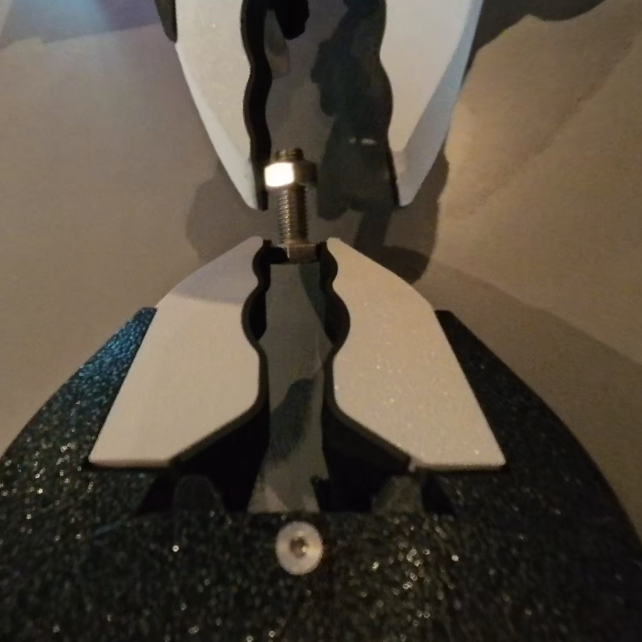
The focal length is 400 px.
Estimate the camera's range to the table @ <0, 207>. Report lengths in inches. Format: JSON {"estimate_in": 7.4}
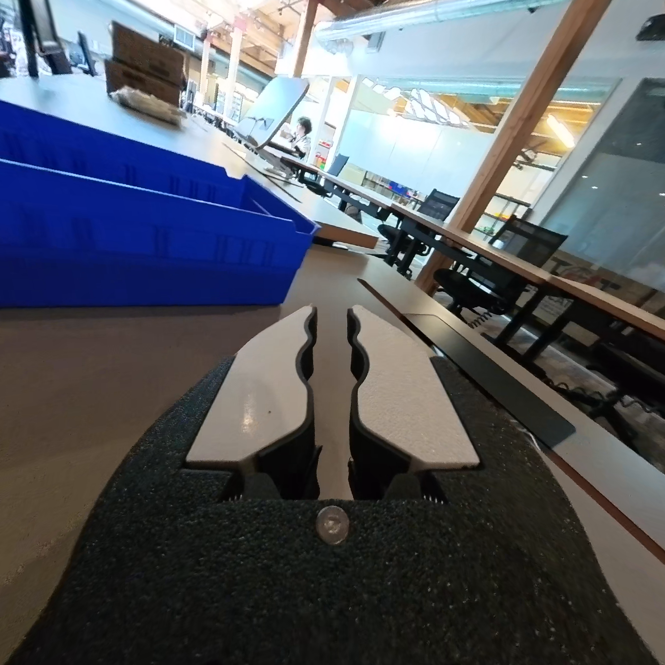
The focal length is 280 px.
Estimate the camera's range to the blue bins @ <144, 251>. Report lengths in inches. Format: JSON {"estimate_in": 8.7}
